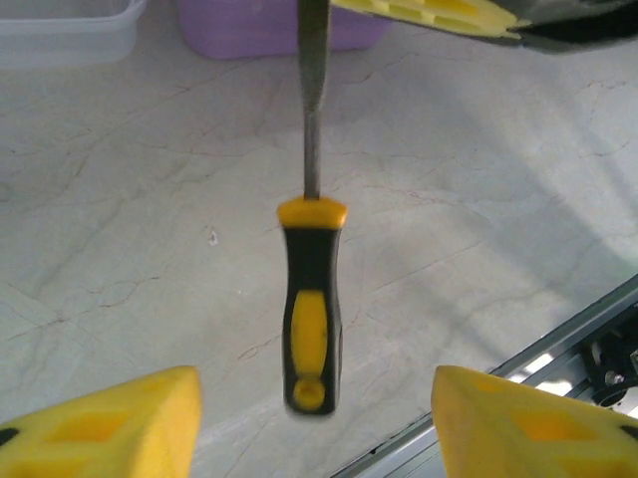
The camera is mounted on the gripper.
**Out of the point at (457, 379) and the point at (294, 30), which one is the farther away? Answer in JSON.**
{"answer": "point at (294, 30)"}

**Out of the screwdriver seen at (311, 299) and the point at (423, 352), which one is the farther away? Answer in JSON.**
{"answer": "point at (423, 352)"}

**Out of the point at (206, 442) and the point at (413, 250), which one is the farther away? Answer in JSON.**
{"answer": "point at (413, 250)"}

